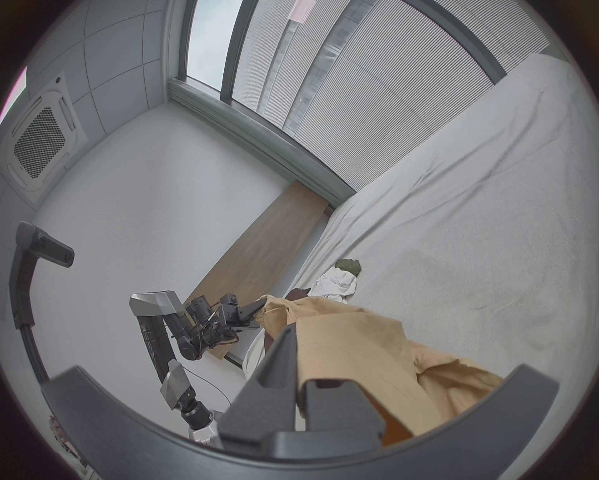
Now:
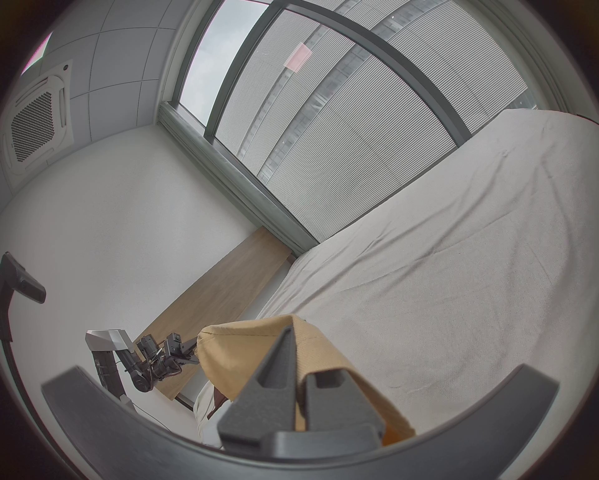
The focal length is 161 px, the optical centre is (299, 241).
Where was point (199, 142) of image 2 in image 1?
[218, 106]
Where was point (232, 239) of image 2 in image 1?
[266, 196]
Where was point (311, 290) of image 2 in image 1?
[358, 233]
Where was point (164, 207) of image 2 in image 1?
[194, 175]
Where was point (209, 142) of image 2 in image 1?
[228, 104]
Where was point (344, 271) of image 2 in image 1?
[394, 208]
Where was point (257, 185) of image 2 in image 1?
[286, 138]
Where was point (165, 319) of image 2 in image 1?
[210, 281]
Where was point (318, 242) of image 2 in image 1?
[355, 191]
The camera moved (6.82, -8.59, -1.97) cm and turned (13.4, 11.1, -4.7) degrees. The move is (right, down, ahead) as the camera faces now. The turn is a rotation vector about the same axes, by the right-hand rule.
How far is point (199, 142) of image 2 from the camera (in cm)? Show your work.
In image 1: (218, 106)
Lens distortion: too large to triangulate
Estimated depth ≈ 126.6 cm
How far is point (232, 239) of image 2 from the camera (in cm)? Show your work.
In image 1: (266, 196)
Lens distortion: small
Corrected for the turn = (266, 196) rotated by (-13.4, -11.1, 4.7) degrees = (236, 230)
Parallax in y = 230 - 239 = -9 px, too small to triangulate
Estimated depth ≈ 136.2 cm
